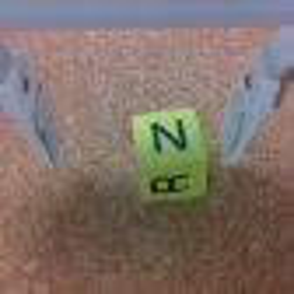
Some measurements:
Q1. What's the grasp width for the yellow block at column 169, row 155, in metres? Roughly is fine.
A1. 0.03 m.

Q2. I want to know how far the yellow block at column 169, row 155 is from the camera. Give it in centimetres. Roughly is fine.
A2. 17 cm.

